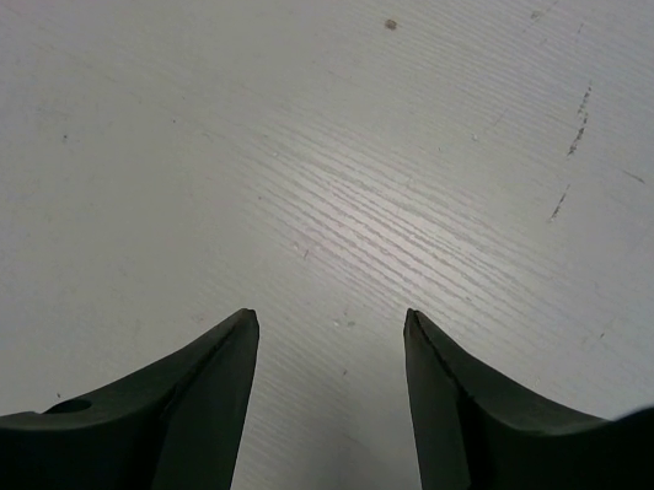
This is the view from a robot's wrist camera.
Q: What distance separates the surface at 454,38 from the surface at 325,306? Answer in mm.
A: 152 millimeters
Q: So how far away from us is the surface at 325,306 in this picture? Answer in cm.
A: 23.3 centimeters
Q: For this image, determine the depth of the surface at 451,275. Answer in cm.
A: 22.6 centimeters
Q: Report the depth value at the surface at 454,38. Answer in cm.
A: 24.8 centimeters
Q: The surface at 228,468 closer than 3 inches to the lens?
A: no
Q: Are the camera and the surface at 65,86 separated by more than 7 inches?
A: yes
